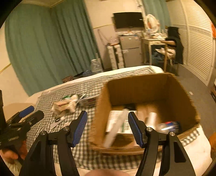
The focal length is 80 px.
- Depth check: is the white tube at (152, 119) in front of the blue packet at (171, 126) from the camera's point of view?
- nope
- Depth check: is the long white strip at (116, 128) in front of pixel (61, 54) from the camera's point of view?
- yep
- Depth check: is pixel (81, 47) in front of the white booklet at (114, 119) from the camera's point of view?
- nope
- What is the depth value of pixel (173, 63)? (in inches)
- 66.4 inches
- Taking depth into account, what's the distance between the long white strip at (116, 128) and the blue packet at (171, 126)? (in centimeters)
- 17.8 centimeters
